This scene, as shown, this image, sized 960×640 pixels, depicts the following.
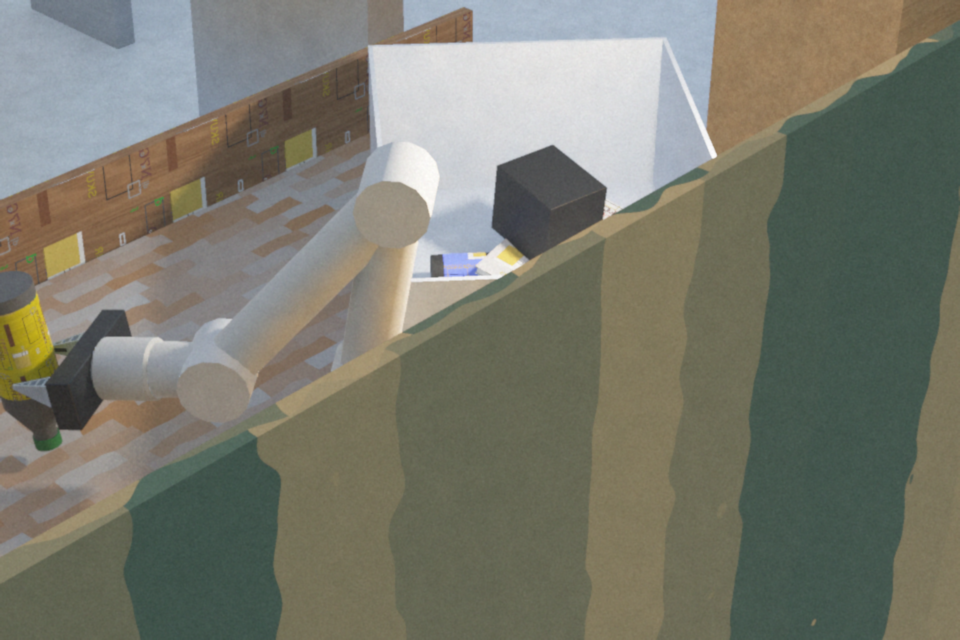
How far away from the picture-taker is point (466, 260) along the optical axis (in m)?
2.301

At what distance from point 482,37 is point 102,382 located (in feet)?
11.446

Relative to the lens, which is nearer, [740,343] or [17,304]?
[740,343]

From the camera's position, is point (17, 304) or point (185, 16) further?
point (185, 16)

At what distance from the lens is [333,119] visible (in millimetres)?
2686

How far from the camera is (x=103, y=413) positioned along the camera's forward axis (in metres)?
2.103

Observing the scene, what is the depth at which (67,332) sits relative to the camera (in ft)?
7.362

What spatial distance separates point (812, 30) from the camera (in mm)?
3743

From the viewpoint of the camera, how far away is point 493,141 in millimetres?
2521

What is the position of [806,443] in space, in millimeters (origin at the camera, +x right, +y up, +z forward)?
(324, -123, 1823)

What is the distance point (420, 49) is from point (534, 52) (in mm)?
153

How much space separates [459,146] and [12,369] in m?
0.809

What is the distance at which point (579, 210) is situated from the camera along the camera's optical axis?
2243 millimetres

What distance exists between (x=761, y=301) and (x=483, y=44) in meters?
0.911

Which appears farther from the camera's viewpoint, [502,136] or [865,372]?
[502,136]

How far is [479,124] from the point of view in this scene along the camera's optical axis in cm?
250.5

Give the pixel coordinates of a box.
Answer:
(544, 200)

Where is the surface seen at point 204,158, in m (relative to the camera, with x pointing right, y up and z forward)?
(-0.378, 0.222, 2.521)
